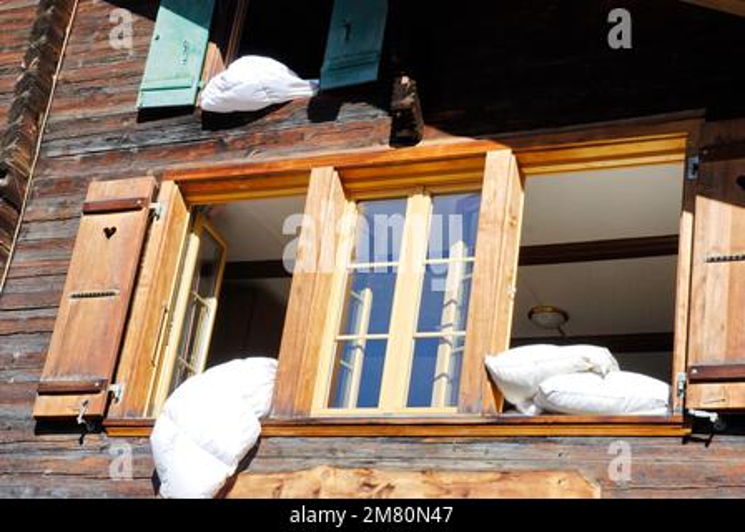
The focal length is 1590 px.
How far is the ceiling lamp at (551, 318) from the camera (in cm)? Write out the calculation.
Endpoints: (528, 311), (567, 323)
Actual size ≈ 27.7 cm
Size in pixels = √((567 - 528)² + (323 - 311)²) = 41 px
Distance = focal length × actual size / size in pixels = 1590 × 27.7 / 41 = 1074.2 cm
